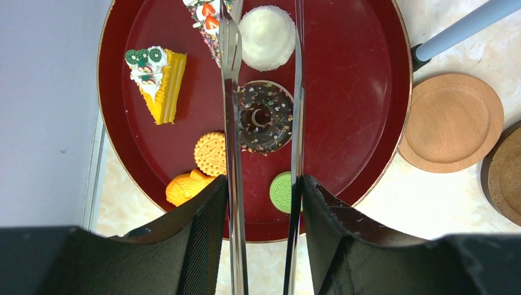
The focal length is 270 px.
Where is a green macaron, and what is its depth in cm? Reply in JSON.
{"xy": [281, 184], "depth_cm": 27.2}
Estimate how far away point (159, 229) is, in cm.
7.4
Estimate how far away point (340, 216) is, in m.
0.089
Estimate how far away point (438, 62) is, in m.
0.232
